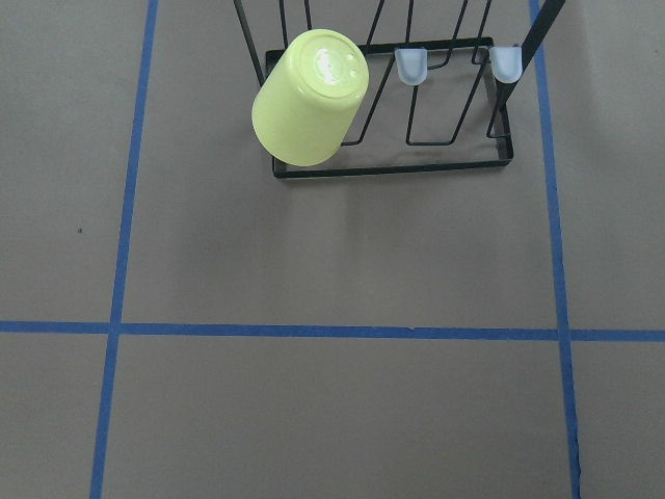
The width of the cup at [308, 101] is 6 cm.
